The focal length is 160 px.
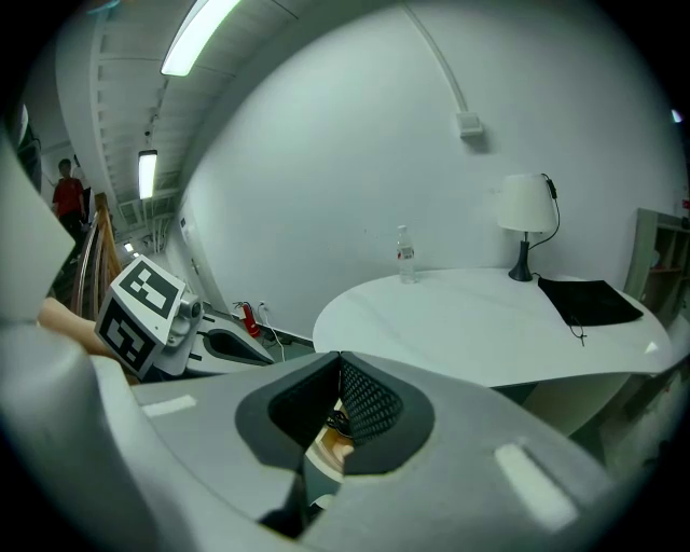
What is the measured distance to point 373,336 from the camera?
1.337 feet

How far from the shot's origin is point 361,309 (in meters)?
0.539

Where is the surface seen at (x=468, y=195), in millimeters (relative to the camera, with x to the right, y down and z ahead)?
(483, -303, 502)

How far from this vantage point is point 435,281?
1.924ft

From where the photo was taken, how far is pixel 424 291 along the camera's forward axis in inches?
21.48

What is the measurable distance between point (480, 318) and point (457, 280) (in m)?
0.232

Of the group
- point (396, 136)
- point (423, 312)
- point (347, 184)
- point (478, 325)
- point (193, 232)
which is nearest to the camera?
point (478, 325)

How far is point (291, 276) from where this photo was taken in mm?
1160

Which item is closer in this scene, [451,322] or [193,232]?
[451,322]

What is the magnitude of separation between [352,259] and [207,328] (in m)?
0.750

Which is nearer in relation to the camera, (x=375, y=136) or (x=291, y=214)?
(x=375, y=136)

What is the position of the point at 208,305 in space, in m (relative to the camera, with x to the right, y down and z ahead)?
(-3.058, 0.714, 3.067)

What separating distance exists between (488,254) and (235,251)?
191.4cm

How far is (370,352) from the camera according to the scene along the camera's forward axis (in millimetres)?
361

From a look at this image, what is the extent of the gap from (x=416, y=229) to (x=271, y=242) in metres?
0.965

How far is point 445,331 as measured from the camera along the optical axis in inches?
13.80

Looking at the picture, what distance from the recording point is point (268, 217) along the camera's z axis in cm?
104.1

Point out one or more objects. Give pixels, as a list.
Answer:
- dark cord (328, 426)
